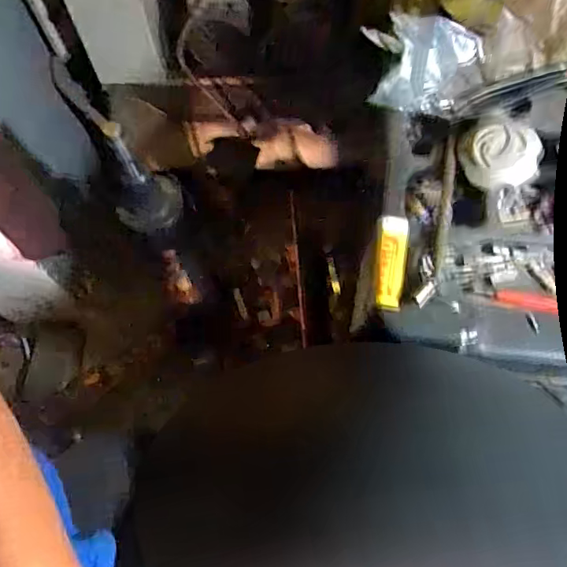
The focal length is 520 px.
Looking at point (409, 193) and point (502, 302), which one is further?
point (409, 193)

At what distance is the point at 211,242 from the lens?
1.36 m

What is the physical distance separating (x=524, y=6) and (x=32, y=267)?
1.00 metres

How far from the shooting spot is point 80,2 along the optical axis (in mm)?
1049

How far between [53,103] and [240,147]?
1.482 feet

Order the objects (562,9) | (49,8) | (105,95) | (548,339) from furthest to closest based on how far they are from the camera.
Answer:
(105,95) > (49,8) > (562,9) > (548,339)

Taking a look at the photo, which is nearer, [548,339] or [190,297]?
[548,339]

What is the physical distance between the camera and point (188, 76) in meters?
1.20

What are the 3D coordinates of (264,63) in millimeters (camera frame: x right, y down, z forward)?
(-45, -516, 1223)

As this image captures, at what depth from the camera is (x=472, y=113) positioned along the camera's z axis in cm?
62.0

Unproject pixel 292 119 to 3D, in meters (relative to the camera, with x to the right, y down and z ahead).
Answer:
(0.023, -0.410, 1.303)

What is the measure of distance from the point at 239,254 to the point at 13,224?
52.8cm

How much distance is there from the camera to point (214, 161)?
134.3 cm

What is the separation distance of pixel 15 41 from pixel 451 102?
99.1 cm

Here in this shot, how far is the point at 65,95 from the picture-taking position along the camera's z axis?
1.22 meters

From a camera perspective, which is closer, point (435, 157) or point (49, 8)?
point (435, 157)

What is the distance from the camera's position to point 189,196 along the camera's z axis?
4.517 feet

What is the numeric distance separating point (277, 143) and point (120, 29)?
44.3 centimetres

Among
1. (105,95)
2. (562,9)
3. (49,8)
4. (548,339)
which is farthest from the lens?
(105,95)

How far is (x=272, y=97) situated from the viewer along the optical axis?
1263 millimetres

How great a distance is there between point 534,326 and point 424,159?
24.0 centimetres

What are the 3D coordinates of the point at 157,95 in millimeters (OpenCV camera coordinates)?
(-298, -443, 1230)

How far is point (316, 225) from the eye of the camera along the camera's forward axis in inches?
55.94
